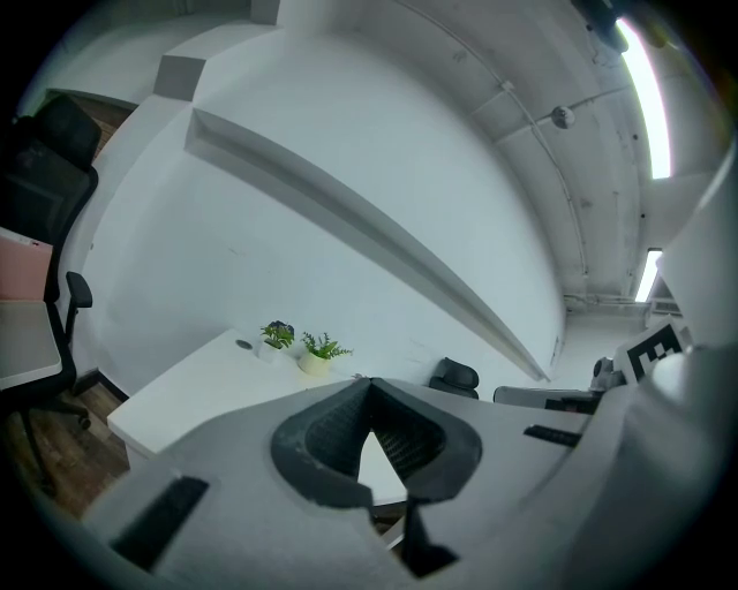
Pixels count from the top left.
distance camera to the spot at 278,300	69 centimeters
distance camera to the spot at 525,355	164 centimeters
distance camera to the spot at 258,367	48 centimeters
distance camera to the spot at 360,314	85 centimeters
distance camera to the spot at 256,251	65 centimeters
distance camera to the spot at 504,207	118 centimeters
